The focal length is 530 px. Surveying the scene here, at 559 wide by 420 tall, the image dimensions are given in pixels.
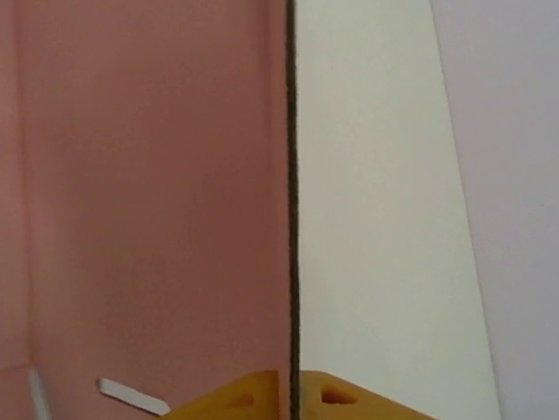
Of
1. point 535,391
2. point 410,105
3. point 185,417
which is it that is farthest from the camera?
point 535,391

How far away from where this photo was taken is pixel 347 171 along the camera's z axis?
289 mm

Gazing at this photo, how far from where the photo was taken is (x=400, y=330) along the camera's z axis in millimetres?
348

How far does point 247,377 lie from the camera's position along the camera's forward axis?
8.9 centimetres

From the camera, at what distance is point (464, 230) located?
42.9 centimetres

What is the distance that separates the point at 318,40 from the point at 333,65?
0.054ft

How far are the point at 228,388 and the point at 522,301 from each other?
1.301 feet

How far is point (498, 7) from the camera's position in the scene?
1.152 ft

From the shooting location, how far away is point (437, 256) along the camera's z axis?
39.0 cm

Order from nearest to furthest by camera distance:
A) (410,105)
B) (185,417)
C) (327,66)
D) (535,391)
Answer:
(185,417)
(327,66)
(410,105)
(535,391)

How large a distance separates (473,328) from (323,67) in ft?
0.97

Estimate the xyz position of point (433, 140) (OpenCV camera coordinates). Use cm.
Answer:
(11.2, -5.1, 37.8)

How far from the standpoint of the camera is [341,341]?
292 mm

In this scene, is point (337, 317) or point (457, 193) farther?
point (457, 193)

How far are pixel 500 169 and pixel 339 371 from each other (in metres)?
0.20

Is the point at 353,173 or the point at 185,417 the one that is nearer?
the point at 185,417

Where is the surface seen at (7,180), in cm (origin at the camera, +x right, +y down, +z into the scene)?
(-7.3, -0.8, 14.0)

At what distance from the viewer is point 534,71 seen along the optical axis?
1.158 ft

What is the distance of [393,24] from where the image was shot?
1.063 feet

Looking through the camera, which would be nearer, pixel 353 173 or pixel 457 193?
pixel 353 173

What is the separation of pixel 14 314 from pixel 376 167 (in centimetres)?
22.2

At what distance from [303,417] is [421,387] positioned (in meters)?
0.34

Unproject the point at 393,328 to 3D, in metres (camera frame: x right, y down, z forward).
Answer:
(0.074, 0.077, 0.341)
